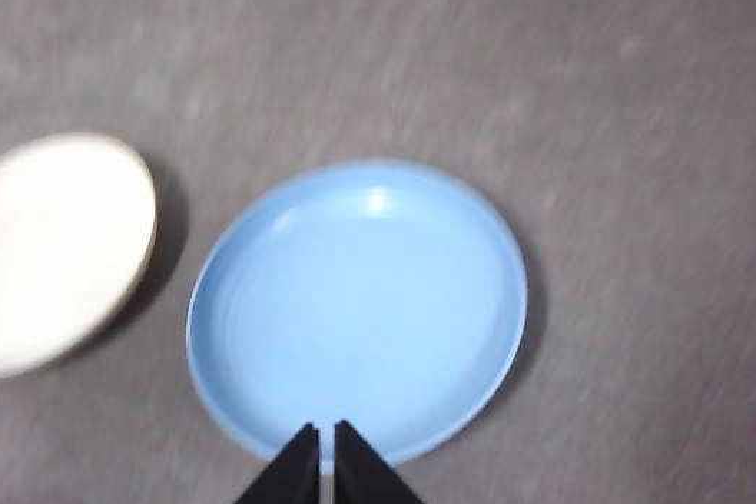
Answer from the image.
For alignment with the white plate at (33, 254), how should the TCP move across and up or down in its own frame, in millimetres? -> Left 218 millimetres, then down 80 millimetres
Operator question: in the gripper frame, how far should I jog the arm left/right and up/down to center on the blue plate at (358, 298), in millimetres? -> Right 21 millimetres, then down 79 millimetres
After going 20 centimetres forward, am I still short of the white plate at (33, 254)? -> Yes
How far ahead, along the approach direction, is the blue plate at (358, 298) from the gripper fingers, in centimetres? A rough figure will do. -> 27 centimetres
